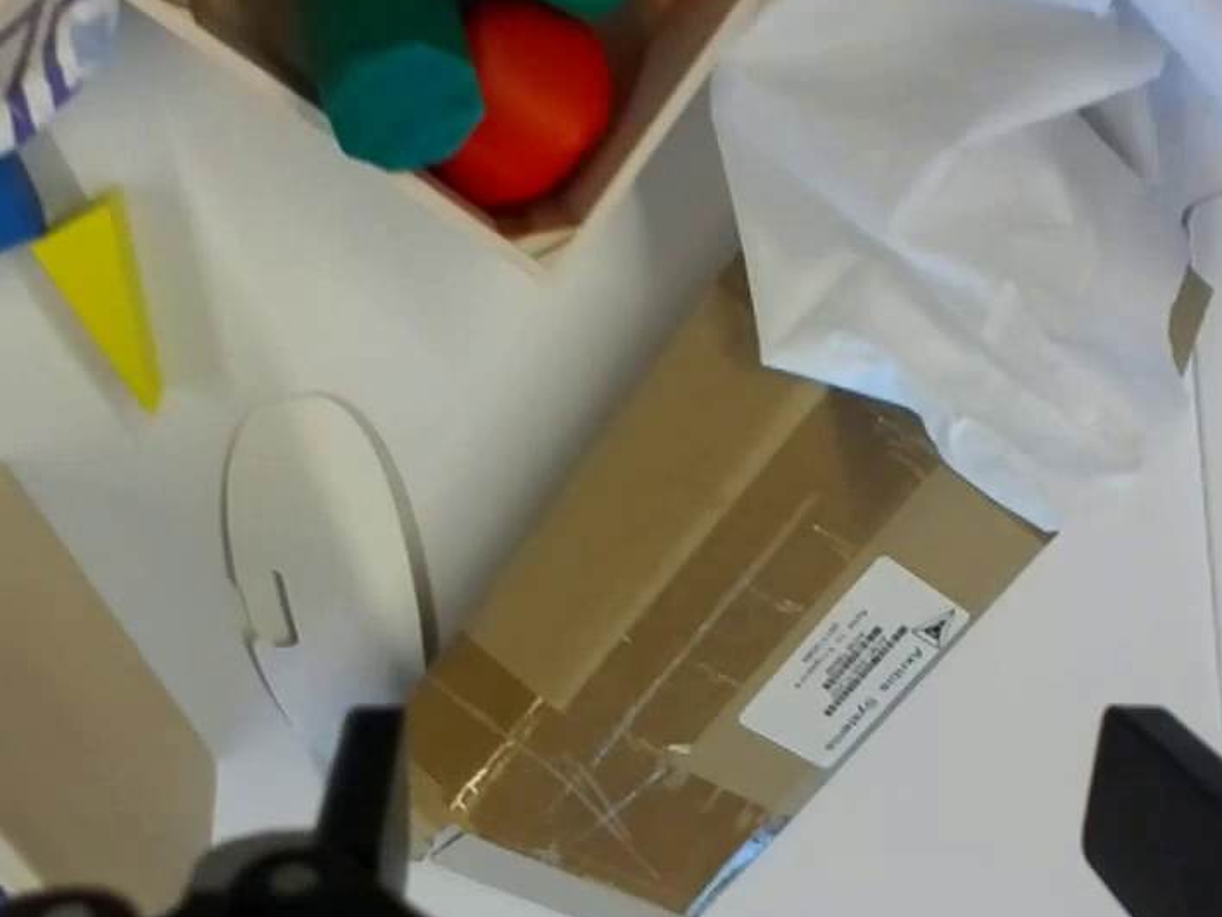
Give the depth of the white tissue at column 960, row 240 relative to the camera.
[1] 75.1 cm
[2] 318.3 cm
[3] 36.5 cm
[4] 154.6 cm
3

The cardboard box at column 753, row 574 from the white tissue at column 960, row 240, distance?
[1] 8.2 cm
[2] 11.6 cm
2

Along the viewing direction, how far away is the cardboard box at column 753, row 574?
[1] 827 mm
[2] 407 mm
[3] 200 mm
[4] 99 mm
2

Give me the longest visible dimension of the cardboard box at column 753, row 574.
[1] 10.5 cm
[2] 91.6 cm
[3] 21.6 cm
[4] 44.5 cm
3

